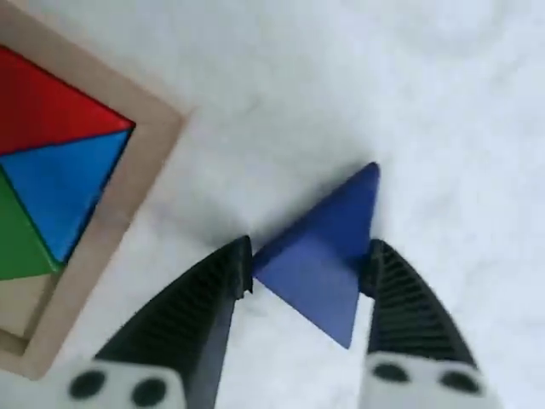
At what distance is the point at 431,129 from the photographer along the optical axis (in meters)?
0.098

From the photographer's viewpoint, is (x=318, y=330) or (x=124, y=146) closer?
(x=124, y=146)

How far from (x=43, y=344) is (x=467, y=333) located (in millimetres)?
141

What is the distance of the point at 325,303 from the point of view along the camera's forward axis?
0.119 metres

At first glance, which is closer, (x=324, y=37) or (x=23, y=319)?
(x=324, y=37)

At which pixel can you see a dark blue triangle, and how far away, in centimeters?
[319,247], 10.9 centimeters

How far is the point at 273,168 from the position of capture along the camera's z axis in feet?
0.342

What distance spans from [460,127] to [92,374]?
3.91 inches

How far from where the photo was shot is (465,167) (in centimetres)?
10.2

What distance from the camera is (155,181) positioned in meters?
0.099

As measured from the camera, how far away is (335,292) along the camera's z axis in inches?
4.62

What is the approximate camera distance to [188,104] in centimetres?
9.7

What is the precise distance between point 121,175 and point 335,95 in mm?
58

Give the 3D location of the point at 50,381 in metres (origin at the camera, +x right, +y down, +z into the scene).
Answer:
(-0.090, 0.068, 0.148)

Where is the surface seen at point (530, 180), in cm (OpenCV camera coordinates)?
(6.6, -0.7, 10.3)

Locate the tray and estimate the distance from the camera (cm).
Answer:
[128,197], 10.1 cm

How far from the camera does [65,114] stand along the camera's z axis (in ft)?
0.299

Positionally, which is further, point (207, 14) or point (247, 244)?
point (247, 244)

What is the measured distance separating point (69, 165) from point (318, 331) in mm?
91
